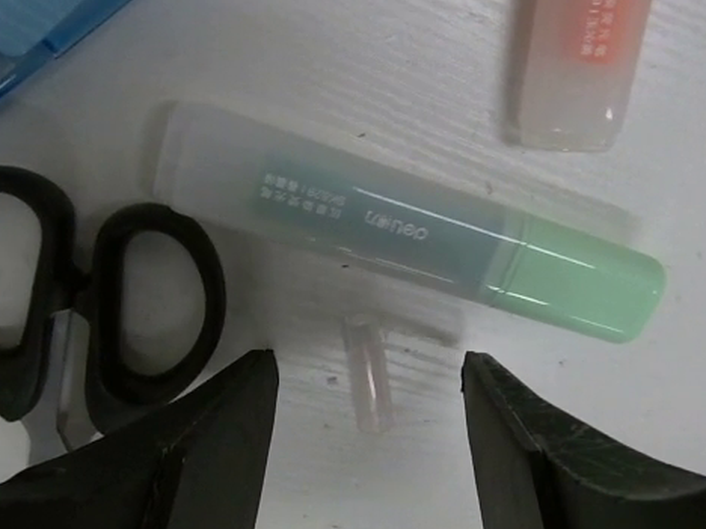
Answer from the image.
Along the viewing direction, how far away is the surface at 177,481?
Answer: 8.2 centimeters
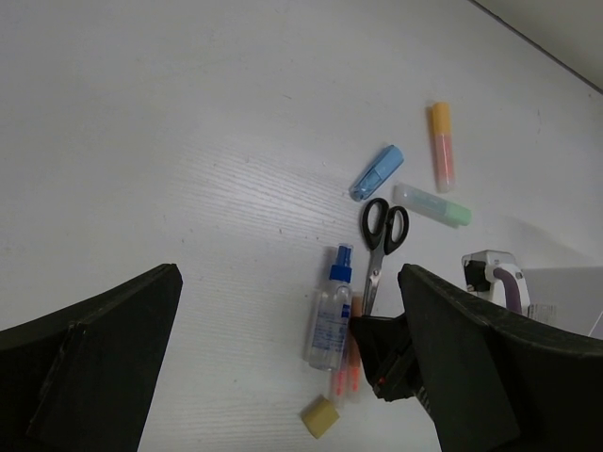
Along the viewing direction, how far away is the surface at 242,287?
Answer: 36.0 centimeters
